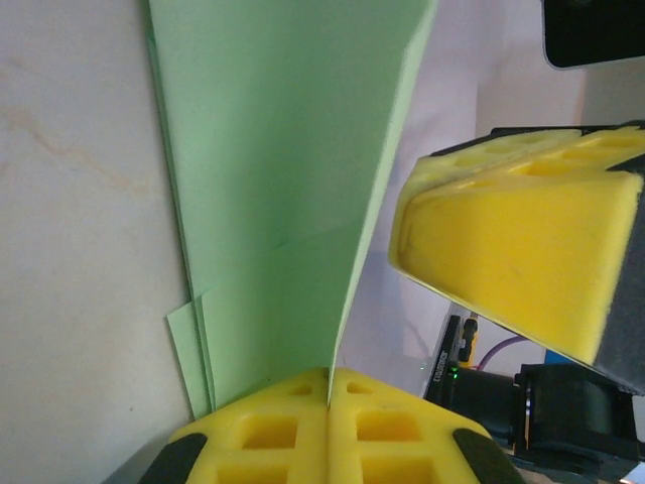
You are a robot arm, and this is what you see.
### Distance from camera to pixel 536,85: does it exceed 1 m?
no

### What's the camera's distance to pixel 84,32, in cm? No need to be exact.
Approximately 5 cm.

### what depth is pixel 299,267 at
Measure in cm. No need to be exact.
Estimated at 8 cm.

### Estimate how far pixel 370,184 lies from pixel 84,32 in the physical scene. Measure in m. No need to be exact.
It's about 0.05 m.

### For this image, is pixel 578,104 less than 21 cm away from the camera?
no

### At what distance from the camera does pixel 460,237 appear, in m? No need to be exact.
That's 0.07 m.

